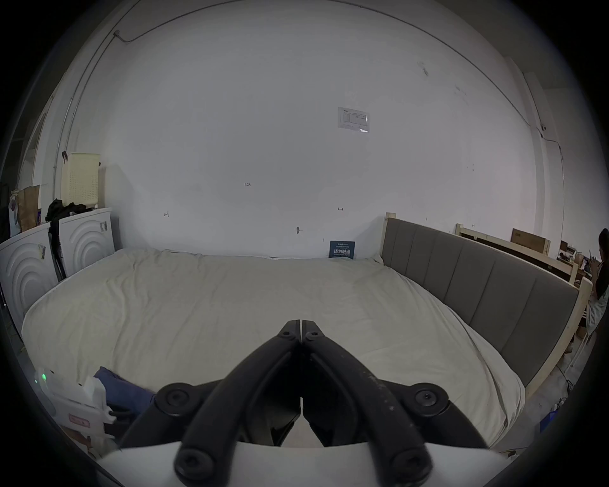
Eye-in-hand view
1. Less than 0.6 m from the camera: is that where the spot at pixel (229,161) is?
No.
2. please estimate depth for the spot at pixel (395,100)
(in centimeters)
97.4 cm.
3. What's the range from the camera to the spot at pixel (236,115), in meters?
0.945 m.
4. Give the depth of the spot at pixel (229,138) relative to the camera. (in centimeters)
98.5 cm.
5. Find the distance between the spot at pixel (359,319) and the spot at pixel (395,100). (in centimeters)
150.7 cm.
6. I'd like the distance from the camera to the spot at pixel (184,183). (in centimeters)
102.3 cm.
